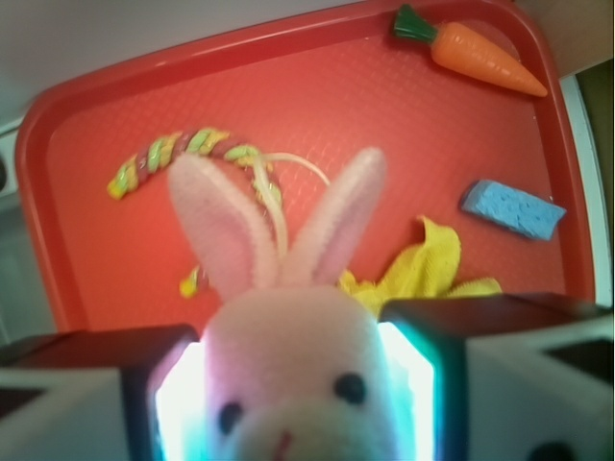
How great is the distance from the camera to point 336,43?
223mm

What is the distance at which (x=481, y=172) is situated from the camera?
231 mm

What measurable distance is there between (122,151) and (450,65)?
244mm

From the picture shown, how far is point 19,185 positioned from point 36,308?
0.10 metres

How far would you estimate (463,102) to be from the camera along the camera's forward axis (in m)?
0.23

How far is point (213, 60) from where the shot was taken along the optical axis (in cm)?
21.8

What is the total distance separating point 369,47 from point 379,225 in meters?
0.13

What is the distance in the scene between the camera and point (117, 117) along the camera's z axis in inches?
8.94

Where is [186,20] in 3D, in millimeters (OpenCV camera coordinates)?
(-68, -139, 196)

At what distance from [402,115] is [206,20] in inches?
5.88

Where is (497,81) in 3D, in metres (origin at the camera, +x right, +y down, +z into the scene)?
(0.148, -0.111, 0.216)

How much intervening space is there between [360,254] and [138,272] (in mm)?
167

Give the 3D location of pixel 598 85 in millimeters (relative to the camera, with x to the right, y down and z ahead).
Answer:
(256, -125, 230)

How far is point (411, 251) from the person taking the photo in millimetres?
212

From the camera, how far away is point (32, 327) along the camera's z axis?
245 mm

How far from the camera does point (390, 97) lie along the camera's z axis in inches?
8.91

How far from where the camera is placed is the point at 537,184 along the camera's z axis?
0.763 feet

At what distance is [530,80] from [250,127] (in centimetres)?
20.5
